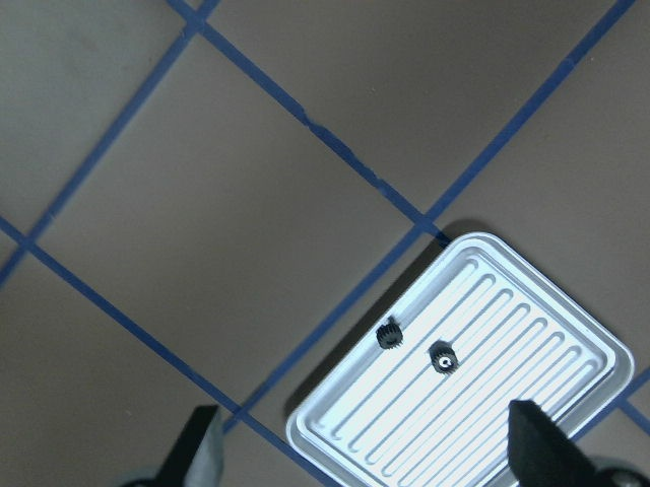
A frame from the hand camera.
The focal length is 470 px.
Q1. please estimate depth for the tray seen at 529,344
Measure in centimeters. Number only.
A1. 40.6

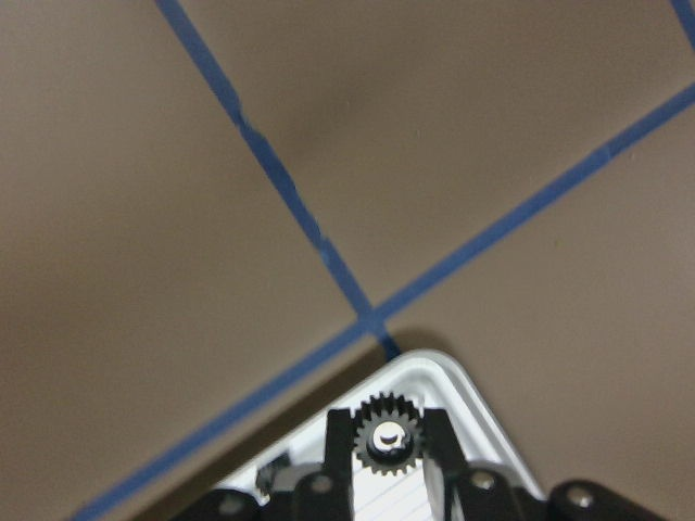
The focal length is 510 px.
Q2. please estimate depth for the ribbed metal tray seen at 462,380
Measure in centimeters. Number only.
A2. 28.9

